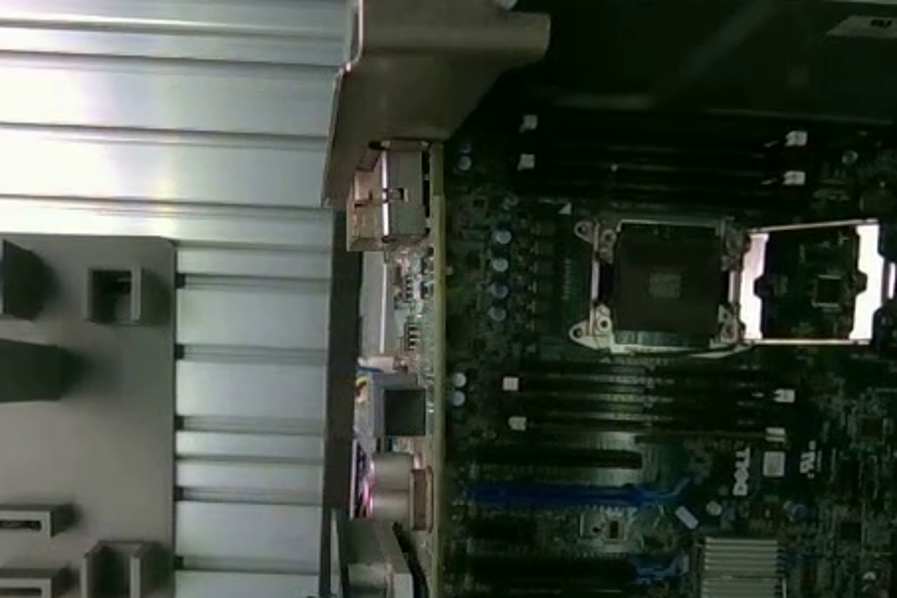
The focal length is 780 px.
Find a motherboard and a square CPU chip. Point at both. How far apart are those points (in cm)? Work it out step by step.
Motherboard: pixel (680, 313), depth: about 42.1 cm
Square CPU chip: pixel (666, 266), depth: about 42.0 cm
Offset in the image plane: about 2.7 cm
Depth offset = 42.1 - 42.0 = 0.1 cm
Distance = sqrt(offset in the image plane^2 + depth offset^2) = sqrt(2.7^2 + 0.1^2) = 2.7 cm
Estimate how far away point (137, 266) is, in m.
0.391
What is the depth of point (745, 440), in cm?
42.6
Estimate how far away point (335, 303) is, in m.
0.422
